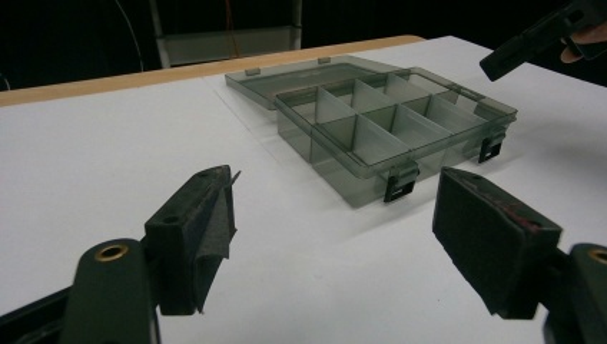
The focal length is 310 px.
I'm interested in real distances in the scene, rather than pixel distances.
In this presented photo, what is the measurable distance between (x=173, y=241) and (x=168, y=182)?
303 millimetres

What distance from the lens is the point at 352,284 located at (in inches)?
10.45

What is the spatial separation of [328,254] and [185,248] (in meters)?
0.23

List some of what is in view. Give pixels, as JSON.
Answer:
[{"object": "box", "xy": [387, 122]}]

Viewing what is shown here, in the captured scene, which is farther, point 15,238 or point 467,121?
point 467,121

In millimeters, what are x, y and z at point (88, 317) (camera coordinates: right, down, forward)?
(-35, 24, 50)

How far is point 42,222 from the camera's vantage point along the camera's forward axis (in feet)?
0.95

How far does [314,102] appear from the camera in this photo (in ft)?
1.53

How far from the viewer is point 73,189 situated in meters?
0.33

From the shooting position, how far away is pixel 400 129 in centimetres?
42.8

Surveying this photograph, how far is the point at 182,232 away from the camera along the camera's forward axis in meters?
0.07

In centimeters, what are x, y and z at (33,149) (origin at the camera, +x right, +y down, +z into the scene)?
(-33.2, -2.8, 37.9)

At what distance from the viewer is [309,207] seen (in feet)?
1.10

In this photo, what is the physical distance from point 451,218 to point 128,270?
0.277 feet

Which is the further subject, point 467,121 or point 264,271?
point 467,121

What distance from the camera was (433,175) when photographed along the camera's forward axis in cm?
38.8

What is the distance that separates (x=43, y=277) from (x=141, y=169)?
14.3 centimetres

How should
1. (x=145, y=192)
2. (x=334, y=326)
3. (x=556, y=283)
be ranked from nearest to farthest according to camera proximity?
(x=556, y=283) < (x=334, y=326) < (x=145, y=192)
